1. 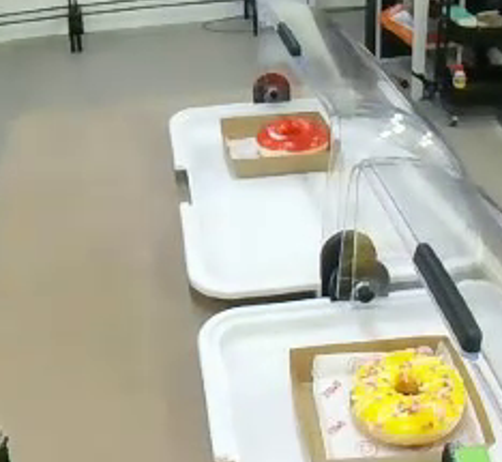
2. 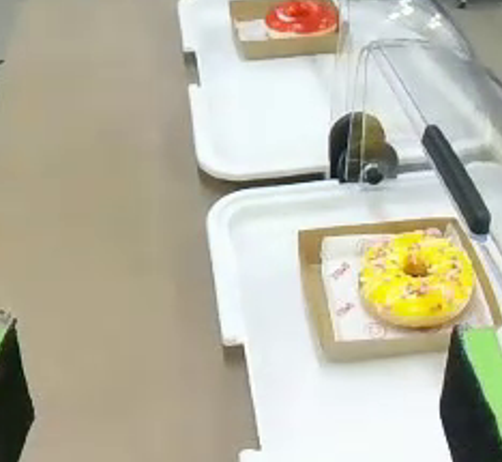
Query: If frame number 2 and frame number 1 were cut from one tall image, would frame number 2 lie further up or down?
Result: Down.
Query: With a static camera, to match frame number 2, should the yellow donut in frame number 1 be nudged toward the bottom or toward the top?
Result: Toward the top.
